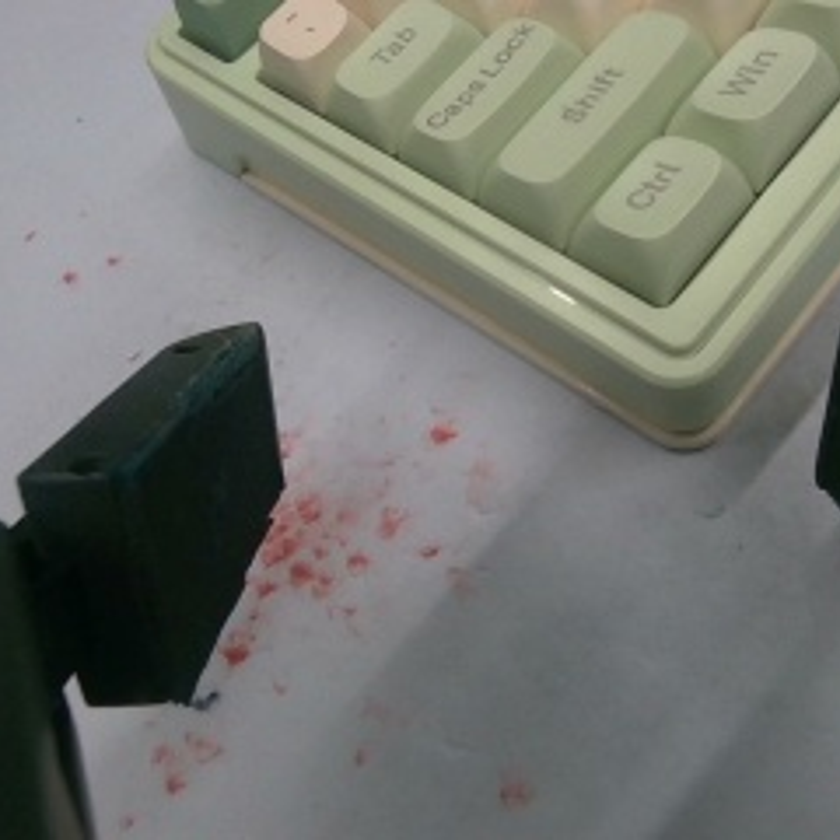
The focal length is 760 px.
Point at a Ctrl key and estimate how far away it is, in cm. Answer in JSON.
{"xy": [652, 229], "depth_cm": 10.3}
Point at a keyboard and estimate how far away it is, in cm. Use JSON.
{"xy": [621, 169], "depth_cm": 11.4}
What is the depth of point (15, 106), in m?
0.219
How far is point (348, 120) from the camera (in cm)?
13.3
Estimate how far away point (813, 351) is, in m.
0.121
